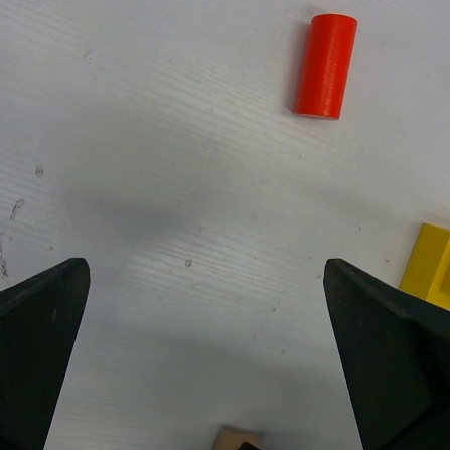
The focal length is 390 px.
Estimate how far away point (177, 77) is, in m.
0.20
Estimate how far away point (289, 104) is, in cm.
22.1
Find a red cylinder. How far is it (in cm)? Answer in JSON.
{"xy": [332, 31], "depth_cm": 19.9}
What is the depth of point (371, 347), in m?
0.10
